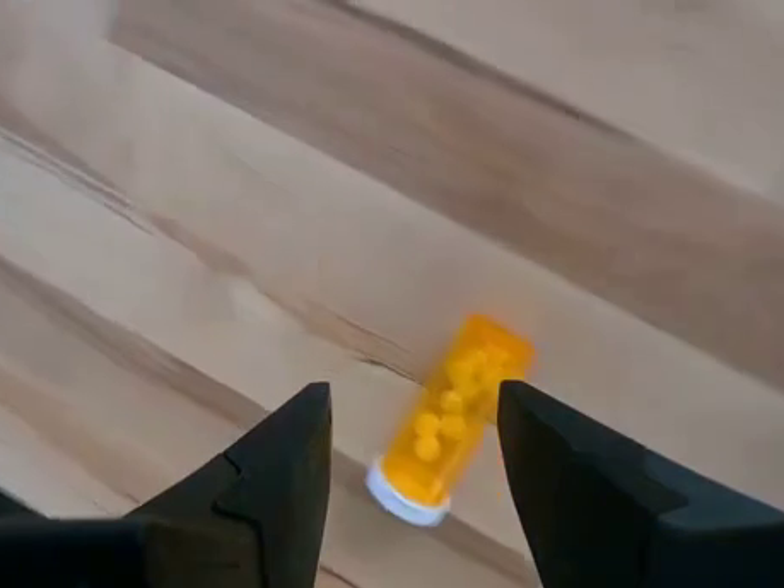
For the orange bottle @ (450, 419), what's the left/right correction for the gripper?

Right: 0.014m

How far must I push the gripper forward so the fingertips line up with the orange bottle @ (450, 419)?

~0.057m

